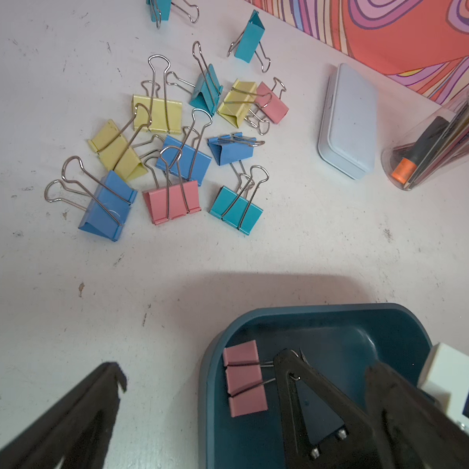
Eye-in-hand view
In pixel coordinates where y counts downward from the top row, which of the pink binder clip near (170, 202) or the blue clip near (246, 46) has the smaller y value?
the blue clip

If this image were projected onto a thin translucent screen, which side of the blue clip near (246, 46) would the pink binder clip near (170, 202) seem to be on, left or right, to someone standing beside the projector?
left

From the camera's view, which side of the pink binder clip near (170, 202) should I push, left or right, to slide it away from the blue clip near (246, 46)?
right

